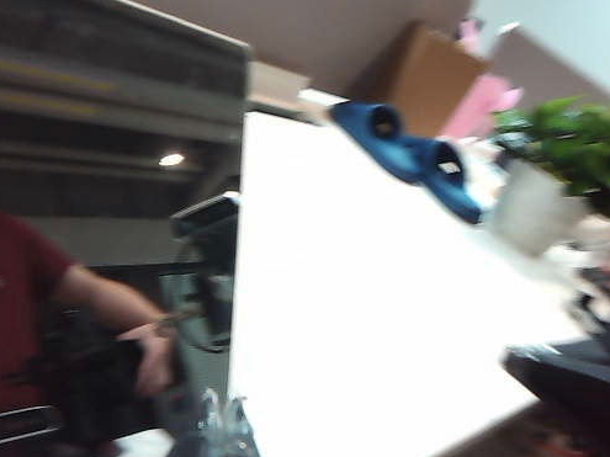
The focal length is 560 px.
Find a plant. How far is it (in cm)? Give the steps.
Location: (582, 152)
Endpoints: (560, 183), (605, 107)
Size in the image = √((605 − 560)² + (183 − 107)²) = 88 px
Actual size ≈ 13.3 cm
Distance from the camera = focal length × actual size / size in the image = 560 × 13.3 / 88 = 84.6 cm
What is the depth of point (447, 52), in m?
1.124
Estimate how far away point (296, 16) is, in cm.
98.3
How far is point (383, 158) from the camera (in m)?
1.002
